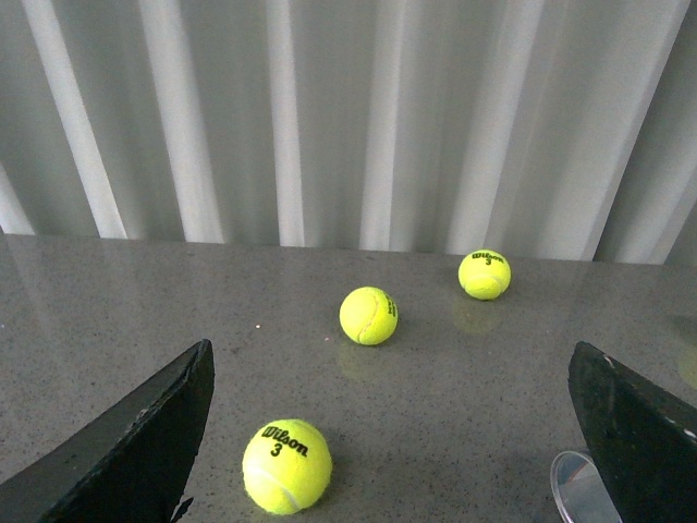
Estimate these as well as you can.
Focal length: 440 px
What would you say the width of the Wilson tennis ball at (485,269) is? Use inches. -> 2.7
